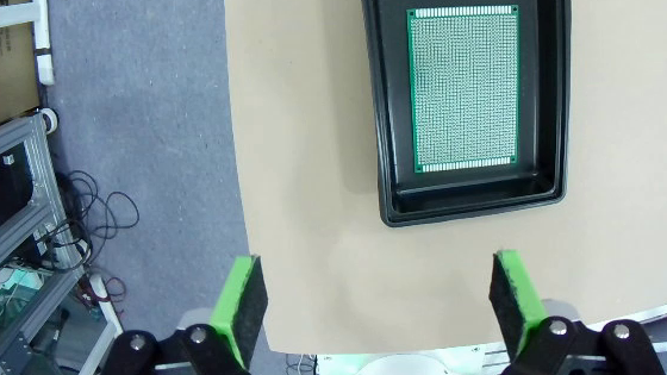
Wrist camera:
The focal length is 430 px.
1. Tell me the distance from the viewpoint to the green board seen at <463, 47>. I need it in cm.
29.1 cm
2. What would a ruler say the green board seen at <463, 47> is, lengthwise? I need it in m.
0.118 m
